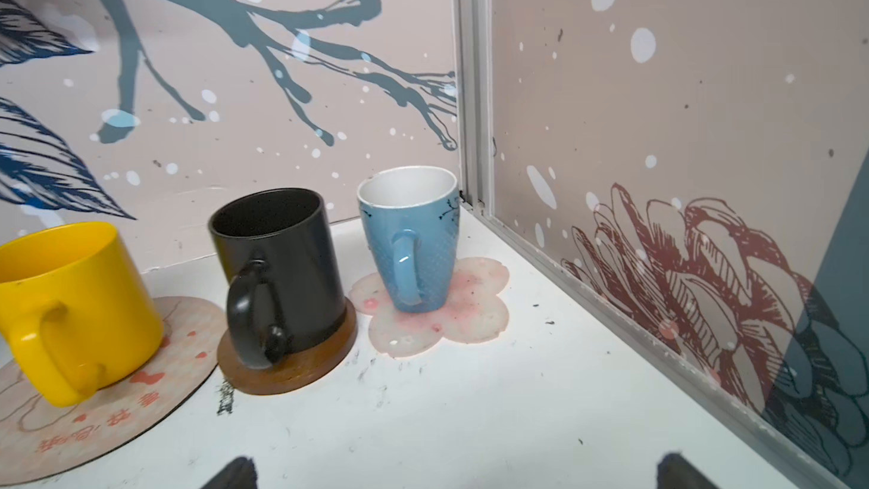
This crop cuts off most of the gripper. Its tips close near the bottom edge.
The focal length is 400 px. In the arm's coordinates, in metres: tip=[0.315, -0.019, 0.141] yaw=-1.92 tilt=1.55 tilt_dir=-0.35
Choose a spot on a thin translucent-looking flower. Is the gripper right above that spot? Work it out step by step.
Thin translucent-looking flower: at (437, 321)
Going straight down, the gripper lands: below the image
Error right in the image ≈ -0.017 m
Error up in the image ≈ 0.218 m
Image right, in the arm's axes = (cos(yaw), sin(yaw)) = (cos(-1.92), sin(-1.92)) = (-0.342, -0.940)
Image up, in the arm's axes = (-sin(yaw), cos(yaw)) = (0.940, -0.342)
Move = error right · image right + error up · image up = -0.017 · (-0.342, -0.940) + 0.218 · (0.940, -0.342) = (0.211, -0.059) m
New position = tip + move = (0.315, -0.019) + (0.211, -0.059) = (0.526, -0.078) m
Distance to move = √(0.211² + (-0.059)²) = 0.219 m
Lined up (within 0.02 m)? 0.219 ≥ 0.02, so no
